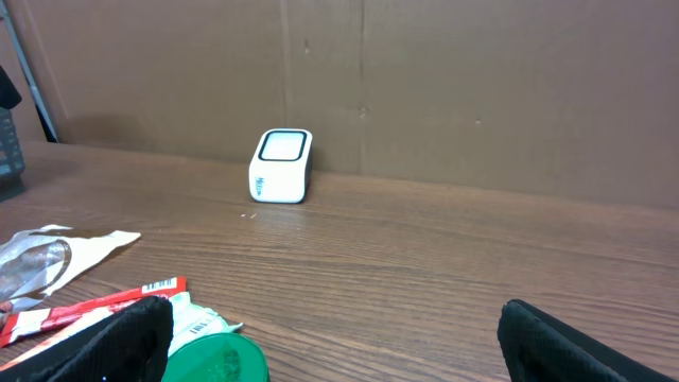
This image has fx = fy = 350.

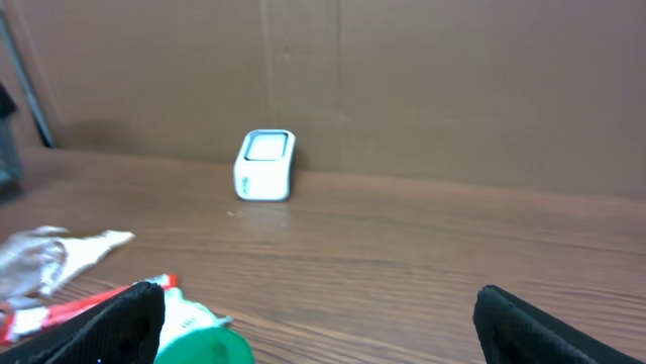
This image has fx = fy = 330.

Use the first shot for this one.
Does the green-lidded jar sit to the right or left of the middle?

left

